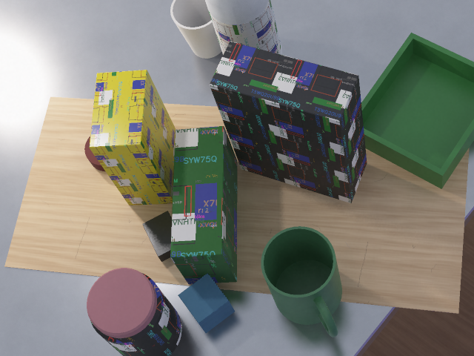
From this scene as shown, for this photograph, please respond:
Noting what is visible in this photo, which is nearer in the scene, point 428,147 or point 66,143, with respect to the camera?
point 428,147

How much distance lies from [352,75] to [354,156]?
0.132 metres

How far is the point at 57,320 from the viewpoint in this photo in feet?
3.722

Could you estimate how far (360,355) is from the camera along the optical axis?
107.4cm

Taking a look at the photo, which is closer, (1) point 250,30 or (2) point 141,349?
(2) point 141,349

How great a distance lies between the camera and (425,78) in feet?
3.886

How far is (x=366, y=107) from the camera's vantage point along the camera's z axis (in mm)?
1151

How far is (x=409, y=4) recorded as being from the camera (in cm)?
124.0

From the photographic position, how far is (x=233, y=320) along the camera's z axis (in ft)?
3.598

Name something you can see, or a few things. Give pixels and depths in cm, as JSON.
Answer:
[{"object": "block", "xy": [207, 302], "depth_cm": 106.4}]

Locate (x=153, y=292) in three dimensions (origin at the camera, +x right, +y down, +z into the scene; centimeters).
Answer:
(-8.9, 12.3, 99.4)

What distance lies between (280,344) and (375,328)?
0.367 feet

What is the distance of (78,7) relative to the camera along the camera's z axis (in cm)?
133.1

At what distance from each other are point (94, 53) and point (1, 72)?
0.137 meters

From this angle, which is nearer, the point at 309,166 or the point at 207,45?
the point at 309,166

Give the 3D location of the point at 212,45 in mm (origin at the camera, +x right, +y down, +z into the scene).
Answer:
(-33, -175, 1228)

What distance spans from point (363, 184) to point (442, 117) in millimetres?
132

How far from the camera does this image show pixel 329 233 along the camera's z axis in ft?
3.679
